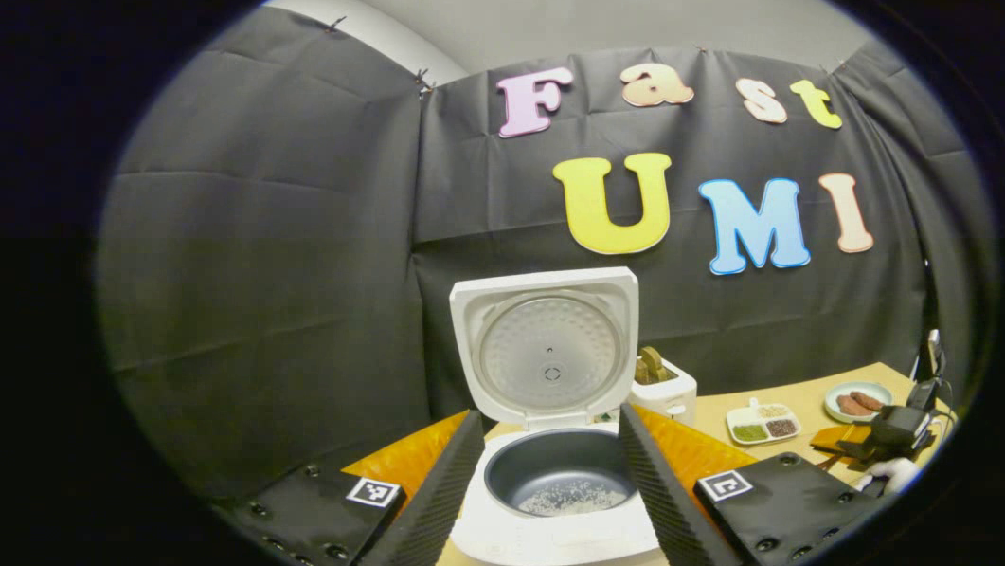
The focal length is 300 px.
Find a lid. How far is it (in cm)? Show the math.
Position in the image: (547, 321)
Endpoints: (460, 358), (636, 341)
Size in pixels = sqrt((636 - 460)^2 + (358 - 341)^2) = 177 px
Actual size: about 26.0 cm
Depth = focal length * actual size / size in pixels = 300 * 26.0 / 177 = 44.1 cm
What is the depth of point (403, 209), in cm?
97.4
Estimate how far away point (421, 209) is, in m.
1.019
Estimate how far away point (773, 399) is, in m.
0.584
